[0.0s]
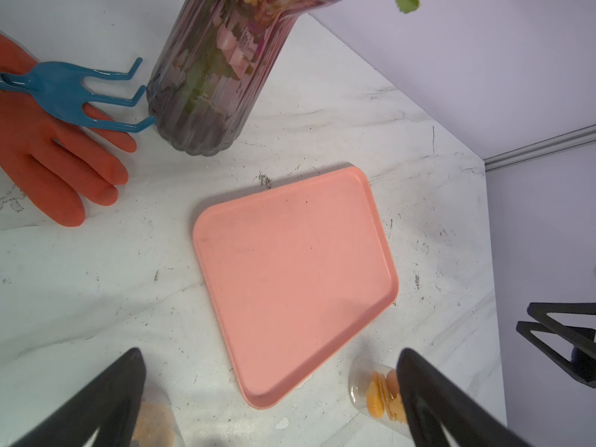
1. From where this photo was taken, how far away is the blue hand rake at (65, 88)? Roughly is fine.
20cm
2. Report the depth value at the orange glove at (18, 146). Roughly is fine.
18cm
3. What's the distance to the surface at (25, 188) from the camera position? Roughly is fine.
18cm
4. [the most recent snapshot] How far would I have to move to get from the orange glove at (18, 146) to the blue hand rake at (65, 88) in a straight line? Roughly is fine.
6cm
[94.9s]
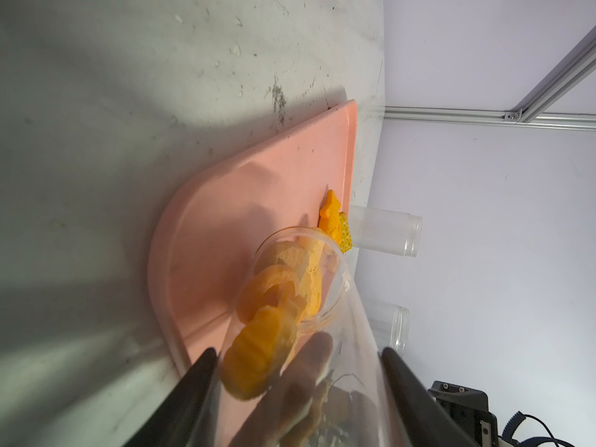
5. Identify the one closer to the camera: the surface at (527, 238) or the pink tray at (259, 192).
The pink tray at (259, 192)
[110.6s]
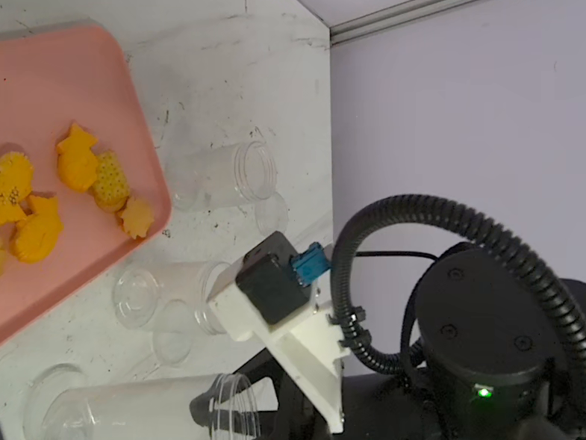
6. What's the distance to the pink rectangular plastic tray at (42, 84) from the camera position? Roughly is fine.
46cm
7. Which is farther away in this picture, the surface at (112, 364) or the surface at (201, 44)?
The surface at (201, 44)
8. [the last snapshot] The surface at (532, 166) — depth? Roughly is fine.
84cm
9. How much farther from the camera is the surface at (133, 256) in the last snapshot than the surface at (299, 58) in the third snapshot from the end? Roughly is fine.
14cm
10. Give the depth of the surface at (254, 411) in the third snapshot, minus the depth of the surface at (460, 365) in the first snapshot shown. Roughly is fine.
-24cm
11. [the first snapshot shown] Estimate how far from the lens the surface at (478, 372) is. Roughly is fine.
59cm
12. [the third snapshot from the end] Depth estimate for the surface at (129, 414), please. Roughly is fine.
8cm
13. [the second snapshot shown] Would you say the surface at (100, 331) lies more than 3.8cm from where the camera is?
Yes
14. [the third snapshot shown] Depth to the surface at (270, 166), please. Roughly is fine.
57cm
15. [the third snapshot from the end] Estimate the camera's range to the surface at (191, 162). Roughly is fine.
28cm
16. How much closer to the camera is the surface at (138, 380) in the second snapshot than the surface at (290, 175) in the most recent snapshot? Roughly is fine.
74cm
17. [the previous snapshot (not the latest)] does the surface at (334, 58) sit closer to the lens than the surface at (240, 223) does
No
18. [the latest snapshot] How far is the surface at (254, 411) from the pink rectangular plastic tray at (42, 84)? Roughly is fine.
35cm
